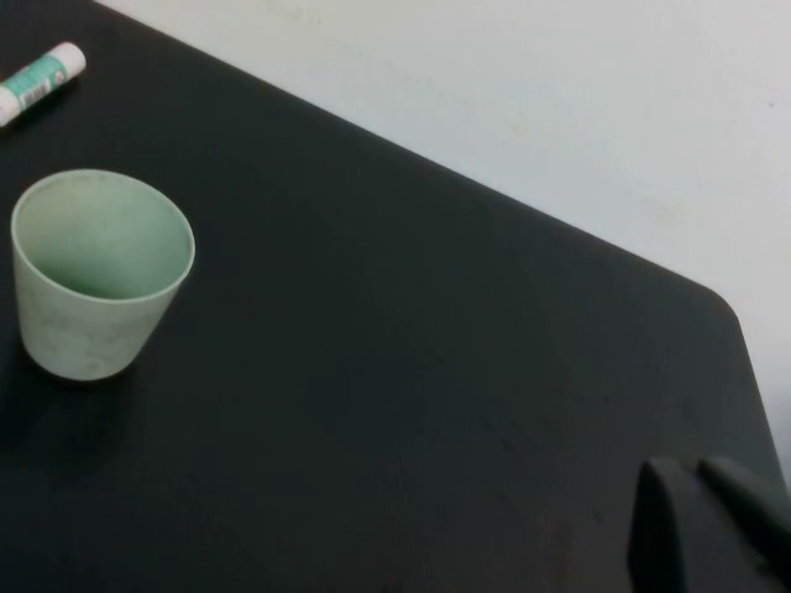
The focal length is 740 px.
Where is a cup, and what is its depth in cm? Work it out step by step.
Location: (103, 246)
Opposite edges: (98, 171), (113, 374)
Span in pixels = √((113 − 98)² + (374 − 171)²) = 204 px
Physical span ≈ 10.6 cm
Depth = focal length × physical span ÷ span in pixels = 740 × 10.6 ÷ 204 = 38.5 cm
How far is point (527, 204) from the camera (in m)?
0.711
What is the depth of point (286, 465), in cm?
42.1
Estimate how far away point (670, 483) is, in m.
0.103
